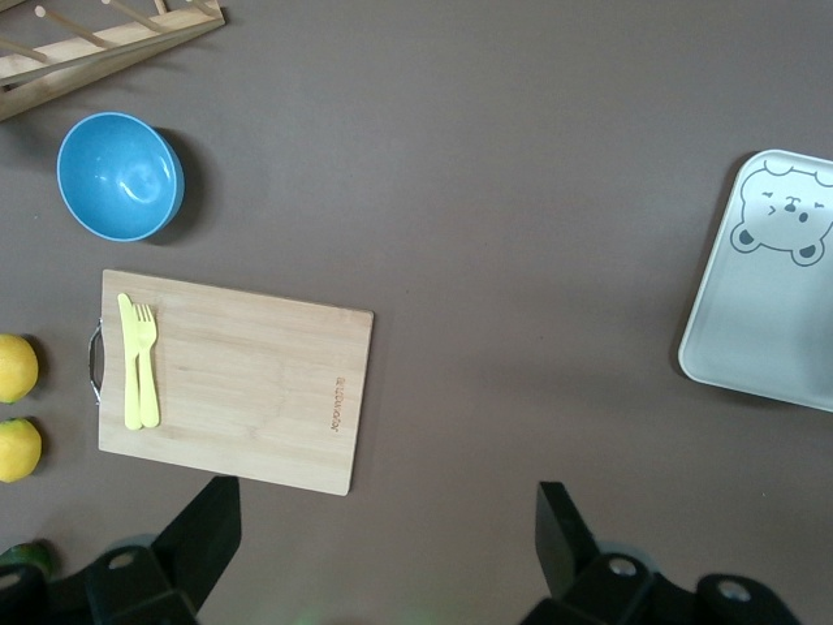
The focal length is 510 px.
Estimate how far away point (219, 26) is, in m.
0.552
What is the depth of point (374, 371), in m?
0.617
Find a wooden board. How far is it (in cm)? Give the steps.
Location: (262, 371)
Edge pixels: (104, 362), (359, 404)
Size in the image = √((359 - 104)² + (404 - 362)²) = 258 px
True size ≈ 32.4 cm
Depth = focal length · true size / size in the image = 510 · 32.4 / 258 = 64.0 cm
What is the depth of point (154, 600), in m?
0.088
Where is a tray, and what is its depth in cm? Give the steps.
Location: (759, 331)
Edge pixels: (752, 393), (803, 155)
Size in the image = √((803 - 752)² + (393 - 155)²) = 243 px
True size ≈ 26.9 cm
Depth = focal length · true size / size in the image = 510 · 26.9 / 243 = 56.5 cm
